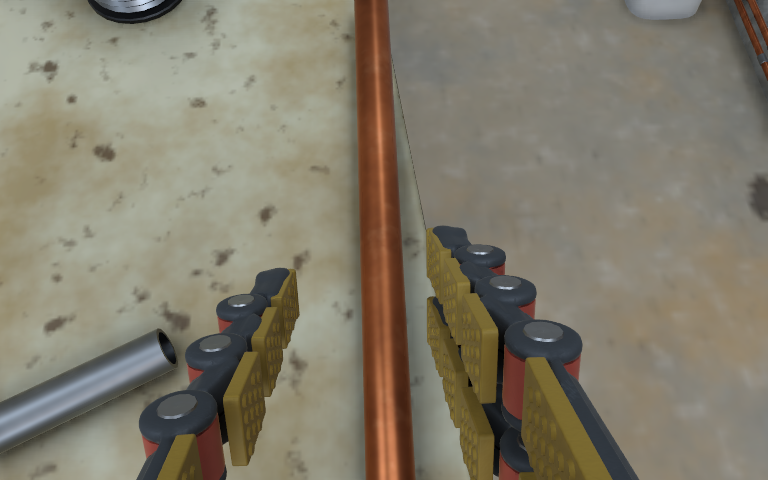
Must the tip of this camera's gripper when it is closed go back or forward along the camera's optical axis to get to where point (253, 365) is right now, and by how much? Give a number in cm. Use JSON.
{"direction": "back", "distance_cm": 4.5}

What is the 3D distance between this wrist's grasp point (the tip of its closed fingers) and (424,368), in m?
0.098

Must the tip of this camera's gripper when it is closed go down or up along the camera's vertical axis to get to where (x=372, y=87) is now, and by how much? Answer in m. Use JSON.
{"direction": "up", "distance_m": 0.109}

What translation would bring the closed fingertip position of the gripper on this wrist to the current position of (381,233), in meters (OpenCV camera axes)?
(0.006, -0.027, 0.090)

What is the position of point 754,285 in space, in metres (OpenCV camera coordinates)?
(0.777, 0.095, 1.086)

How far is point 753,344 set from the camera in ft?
3.408

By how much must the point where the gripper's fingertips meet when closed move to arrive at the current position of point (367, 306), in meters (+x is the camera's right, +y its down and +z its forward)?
(-0.001, 0.008, 0.079)

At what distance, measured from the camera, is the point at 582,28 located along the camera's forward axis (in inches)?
53.31

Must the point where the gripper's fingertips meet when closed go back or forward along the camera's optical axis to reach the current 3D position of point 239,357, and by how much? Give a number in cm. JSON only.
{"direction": "back", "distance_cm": 4.0}

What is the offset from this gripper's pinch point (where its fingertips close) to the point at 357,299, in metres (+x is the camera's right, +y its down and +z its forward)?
(-0.007, 0.007, 0.100)

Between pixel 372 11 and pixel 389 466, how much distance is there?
0.252m

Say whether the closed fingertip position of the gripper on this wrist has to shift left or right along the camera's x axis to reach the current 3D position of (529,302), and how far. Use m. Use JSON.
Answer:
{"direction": "right", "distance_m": 0.041}

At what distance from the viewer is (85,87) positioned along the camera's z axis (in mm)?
318

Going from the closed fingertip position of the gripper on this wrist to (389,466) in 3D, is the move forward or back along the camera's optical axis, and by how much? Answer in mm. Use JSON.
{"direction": "forward", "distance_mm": 49}

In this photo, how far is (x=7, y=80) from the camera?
1.049 feet

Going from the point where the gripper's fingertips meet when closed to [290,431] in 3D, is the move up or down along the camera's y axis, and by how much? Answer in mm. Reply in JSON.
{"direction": "down", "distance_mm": 66}

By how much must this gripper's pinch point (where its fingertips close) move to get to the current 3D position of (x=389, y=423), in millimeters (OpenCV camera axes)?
(9, 55, 56)

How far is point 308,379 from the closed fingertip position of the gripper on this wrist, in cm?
9.9
